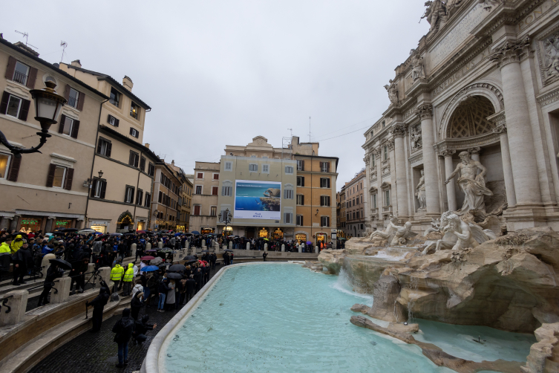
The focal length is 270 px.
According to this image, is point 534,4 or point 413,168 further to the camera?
point 413,168

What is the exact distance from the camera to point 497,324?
27.9 ft

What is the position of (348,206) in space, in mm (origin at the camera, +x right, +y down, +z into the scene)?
(14185, 4042, 55969)

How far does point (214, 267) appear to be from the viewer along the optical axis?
20.3 metres

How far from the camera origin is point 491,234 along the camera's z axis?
455 inches

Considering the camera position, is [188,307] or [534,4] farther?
[534,4]

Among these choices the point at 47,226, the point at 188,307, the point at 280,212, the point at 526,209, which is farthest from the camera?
the point at 280,212

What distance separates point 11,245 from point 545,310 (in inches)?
695

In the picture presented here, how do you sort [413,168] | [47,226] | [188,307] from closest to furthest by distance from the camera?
[188,307] < [47,226] < [413,168]

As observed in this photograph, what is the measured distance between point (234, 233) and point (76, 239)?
2466 centimetres

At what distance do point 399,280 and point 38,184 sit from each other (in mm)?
21835

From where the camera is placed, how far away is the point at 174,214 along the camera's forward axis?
43062 mm

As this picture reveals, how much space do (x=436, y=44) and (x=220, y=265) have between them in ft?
77.9

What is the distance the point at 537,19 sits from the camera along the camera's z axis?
475 inches

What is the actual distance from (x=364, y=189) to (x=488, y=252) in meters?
39.3

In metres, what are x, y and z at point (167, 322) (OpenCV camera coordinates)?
(-3.64, 4.39, 8.84)

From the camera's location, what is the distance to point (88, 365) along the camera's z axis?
19.7 feet

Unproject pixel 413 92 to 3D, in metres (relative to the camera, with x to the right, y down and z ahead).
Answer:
(10.16, -7.14, 20.70)

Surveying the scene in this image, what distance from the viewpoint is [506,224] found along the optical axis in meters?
12.6

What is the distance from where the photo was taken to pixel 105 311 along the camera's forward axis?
348 inches

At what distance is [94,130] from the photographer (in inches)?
865

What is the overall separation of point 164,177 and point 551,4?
37793mm

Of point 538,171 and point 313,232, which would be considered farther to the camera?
point 313,232
